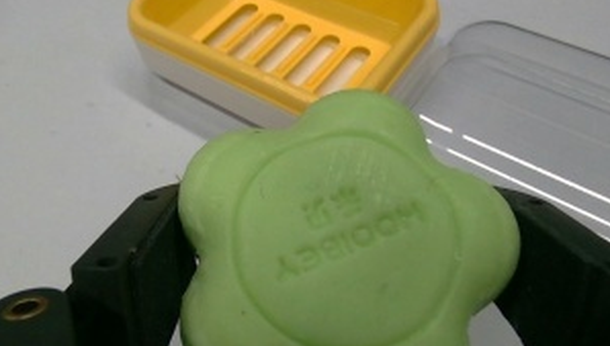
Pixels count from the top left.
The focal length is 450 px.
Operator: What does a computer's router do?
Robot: A router directs data between devices on a network and the internet.
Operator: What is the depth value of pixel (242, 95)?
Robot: About 0.188 metres.
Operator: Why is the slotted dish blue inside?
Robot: The slotted dish isn't blue inside; it's yellow-orange.
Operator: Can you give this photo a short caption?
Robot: Gripper holding a green flower-shaped soap
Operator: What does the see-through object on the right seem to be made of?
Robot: It seems to be made of clear plastic.
